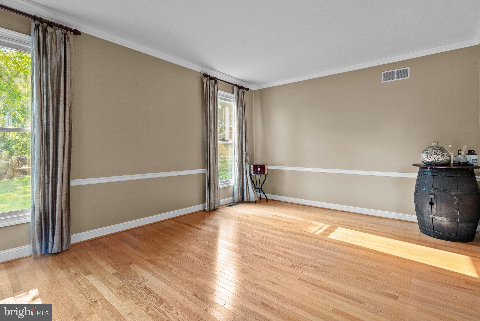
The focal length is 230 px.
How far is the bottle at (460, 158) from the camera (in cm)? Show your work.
Opposite edges: (459, 148), (459, 165)
Real span ~ 23.1 cm
Apparent span = 165 - 148 = 17 px
Depth = focal length * real span / apparent span = 230 * 23.1 / 17 = 312.5 cm
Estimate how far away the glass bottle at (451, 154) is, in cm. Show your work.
Opposite edges: (447, 144), (452, 164)
Real span ~ 30.2 cm
Apparent span = sqrt((452 - 447)**2 + (164 - 144)**2) = 21 px
Depth = focal length * real span / apparent span = 230 * 30.2 / 21 = 330.8 cm
